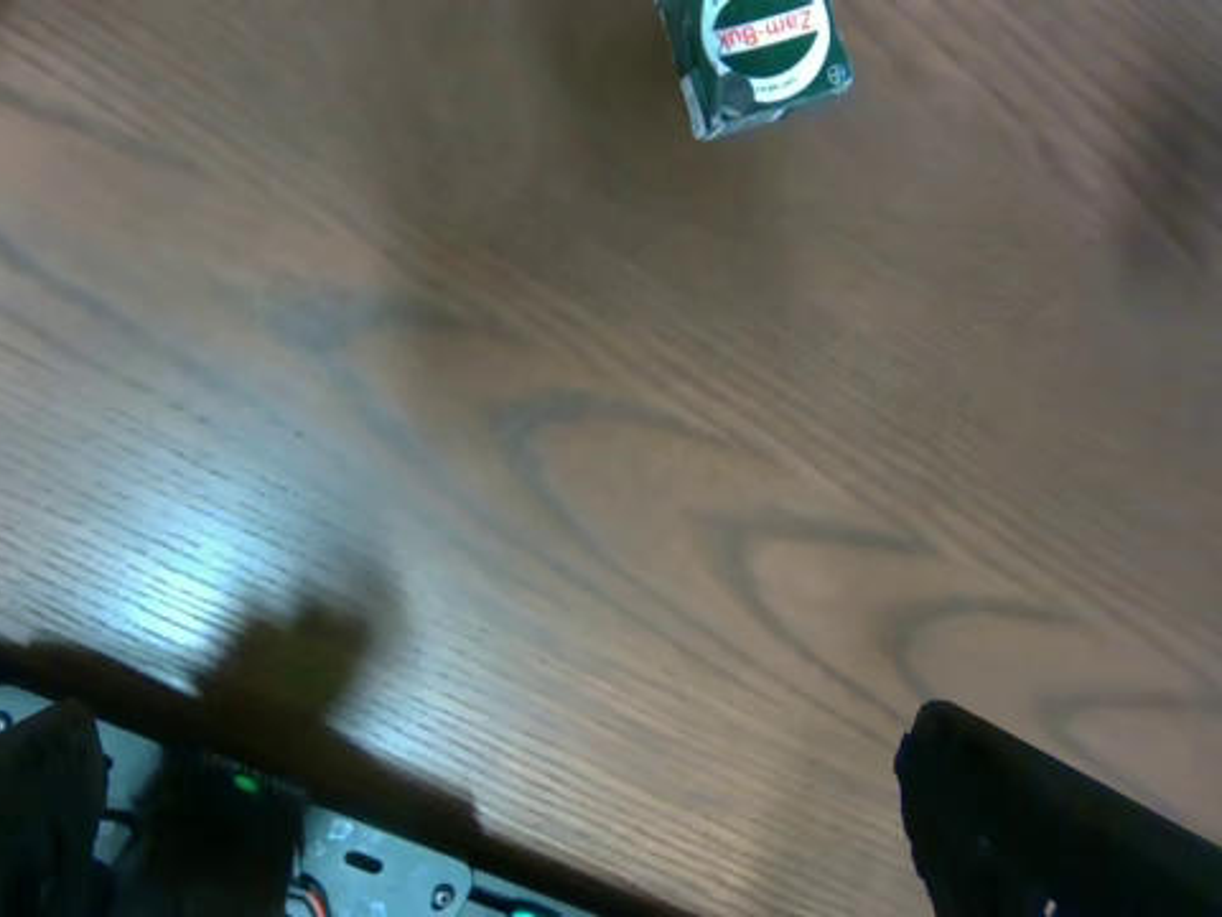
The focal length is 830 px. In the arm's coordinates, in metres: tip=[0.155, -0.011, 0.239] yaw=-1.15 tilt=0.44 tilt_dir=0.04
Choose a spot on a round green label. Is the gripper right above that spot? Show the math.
Round green label: at (757, 59)
Spot straight below the gripper: (386, 508)
Gap right in the image: about 0.142 m
Gap up in the image: about 0.180 m
Image right, in the arm's axes = (cos(yaw), sin(yaw)) = (cos(-1.15), sin(-1.15)) = (0.408, -0.913)
Image up, in the arm's axes = (-sin(yaw), cos(yaw)) = (0.913, 0.408)
Move = gap right * image right + gap up * image up = 0.142 * (0.408, -0.913) + 0.180 * (0.913, 0.408) = (0.222, -0.056) m
Target = tip + move = (0.155, -0.011) + (0.222, -0.056) = (0.377, -0.067) m
Length of the move = sqrt(0.222^2 + (-0.056)^2) = 0.229 m
Lined up (within 0.02 m)? 0.229 >= 0.02, so no
